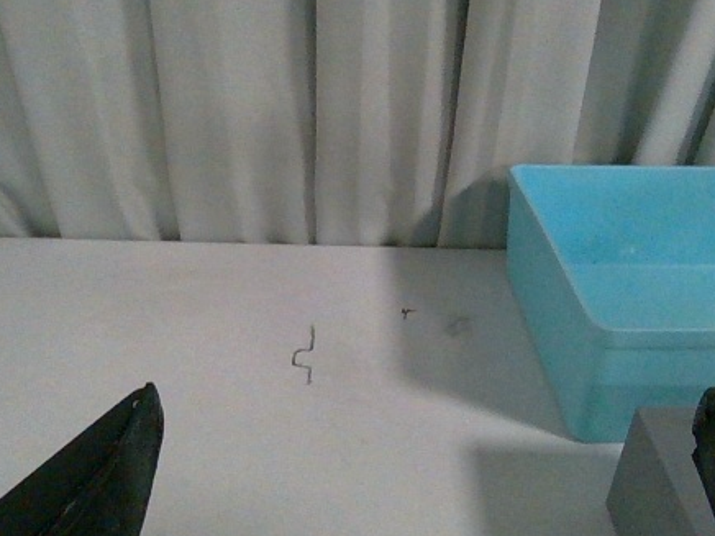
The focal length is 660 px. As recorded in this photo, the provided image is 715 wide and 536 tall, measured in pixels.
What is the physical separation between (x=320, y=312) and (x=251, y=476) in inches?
6.97

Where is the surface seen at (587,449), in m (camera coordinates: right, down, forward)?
(0.153, 0.121, 0.435)

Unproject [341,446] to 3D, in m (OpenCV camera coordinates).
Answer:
(-0.010, 0.118, 0.436)

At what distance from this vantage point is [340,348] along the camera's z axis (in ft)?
1.71

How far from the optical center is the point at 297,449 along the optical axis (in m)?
0.43

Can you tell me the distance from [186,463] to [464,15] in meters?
0.40

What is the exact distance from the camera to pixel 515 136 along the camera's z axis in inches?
22.47

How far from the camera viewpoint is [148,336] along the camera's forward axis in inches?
20.81

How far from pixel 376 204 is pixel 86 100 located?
0.27m

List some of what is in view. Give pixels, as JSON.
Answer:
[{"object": "round-recess cube", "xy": [676, 526]}, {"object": "box", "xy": [684, 348]}]

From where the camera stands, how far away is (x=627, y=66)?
55.6 centimetres

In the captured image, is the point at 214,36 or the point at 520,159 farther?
the point at 520,159

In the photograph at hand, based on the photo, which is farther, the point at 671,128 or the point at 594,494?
the point at 671,128

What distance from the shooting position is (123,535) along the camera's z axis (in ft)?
0.29

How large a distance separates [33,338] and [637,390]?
1.477 feet

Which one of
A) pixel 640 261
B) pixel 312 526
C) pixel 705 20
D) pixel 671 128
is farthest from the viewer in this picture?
pixel 640 261

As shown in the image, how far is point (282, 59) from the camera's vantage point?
54.3cm

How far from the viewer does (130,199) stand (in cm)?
62.2
